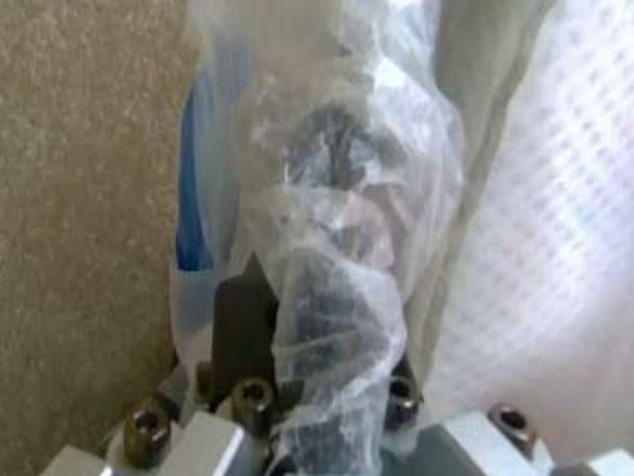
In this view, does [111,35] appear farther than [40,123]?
Yes

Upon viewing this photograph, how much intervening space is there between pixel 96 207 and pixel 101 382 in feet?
0.295

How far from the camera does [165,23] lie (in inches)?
15.55

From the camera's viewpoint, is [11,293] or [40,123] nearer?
[11,293]

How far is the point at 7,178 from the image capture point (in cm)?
32.8

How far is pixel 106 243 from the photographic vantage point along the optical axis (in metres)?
0.347

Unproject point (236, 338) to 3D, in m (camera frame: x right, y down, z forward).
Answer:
(-0.018, 0.017, 0.116)

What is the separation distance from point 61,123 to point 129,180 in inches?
2.17

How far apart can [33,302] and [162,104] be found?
0.140 meters

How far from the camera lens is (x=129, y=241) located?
0.354m

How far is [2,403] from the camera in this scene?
0.303 meters

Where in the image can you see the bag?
(328, 150)

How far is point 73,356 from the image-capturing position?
326mm

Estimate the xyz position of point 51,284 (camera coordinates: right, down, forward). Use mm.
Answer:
(-175, 23, 328)

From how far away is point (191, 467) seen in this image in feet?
0.276

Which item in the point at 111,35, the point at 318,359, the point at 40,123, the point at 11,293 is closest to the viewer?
the point at 318,359

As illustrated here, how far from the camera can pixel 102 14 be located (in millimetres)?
376

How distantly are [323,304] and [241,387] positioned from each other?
0.021m
